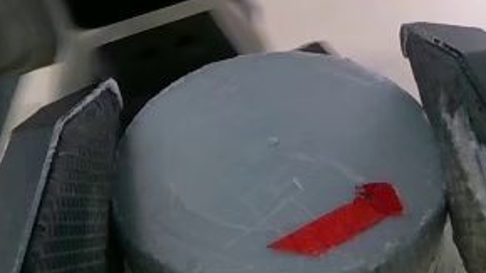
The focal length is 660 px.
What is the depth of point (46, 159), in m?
0.08
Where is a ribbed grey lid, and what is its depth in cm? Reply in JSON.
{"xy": [258, 144], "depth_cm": 9.1}
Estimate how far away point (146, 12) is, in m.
0.16
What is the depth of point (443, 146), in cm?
8.4
